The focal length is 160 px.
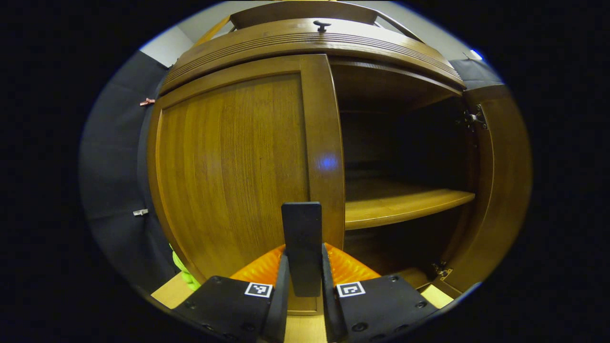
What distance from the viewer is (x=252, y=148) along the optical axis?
0.145 meters

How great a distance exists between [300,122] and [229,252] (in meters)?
0.203

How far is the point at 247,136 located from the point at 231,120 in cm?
2.9

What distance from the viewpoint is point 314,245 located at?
109 millimetres

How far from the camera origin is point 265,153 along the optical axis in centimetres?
14.6

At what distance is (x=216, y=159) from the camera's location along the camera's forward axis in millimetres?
148

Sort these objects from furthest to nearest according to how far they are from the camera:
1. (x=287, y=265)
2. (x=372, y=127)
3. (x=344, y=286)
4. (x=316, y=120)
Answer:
1. (x=372, y=127)
2. (x=316, y=120)
3. (x=287, y=265)
4. (x=344, y=286)

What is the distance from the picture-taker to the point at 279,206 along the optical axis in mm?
152

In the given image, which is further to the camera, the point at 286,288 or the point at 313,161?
the point at 313,161

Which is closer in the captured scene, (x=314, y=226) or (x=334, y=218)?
(x=314, y=226)

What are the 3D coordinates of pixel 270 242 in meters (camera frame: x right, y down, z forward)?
(-0.039, 0.090, 0.158)

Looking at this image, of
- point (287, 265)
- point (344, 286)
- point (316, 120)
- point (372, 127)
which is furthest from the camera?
point (372, 127)

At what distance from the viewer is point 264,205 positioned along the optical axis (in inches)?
6.01

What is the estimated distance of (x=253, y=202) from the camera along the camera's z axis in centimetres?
15.3

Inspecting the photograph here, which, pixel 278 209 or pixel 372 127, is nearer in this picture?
pixel 278 209

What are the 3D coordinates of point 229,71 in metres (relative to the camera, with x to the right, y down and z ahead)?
(-0.093, -0.145, 0.130)

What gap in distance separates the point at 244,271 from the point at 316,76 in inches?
8.33

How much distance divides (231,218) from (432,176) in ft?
1.307

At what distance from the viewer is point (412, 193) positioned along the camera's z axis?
0.193m

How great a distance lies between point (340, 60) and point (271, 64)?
0.082 m

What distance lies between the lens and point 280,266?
0.096 m

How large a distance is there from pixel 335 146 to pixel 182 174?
192 millimetres

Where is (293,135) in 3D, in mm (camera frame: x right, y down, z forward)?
(-10, -43, 142)
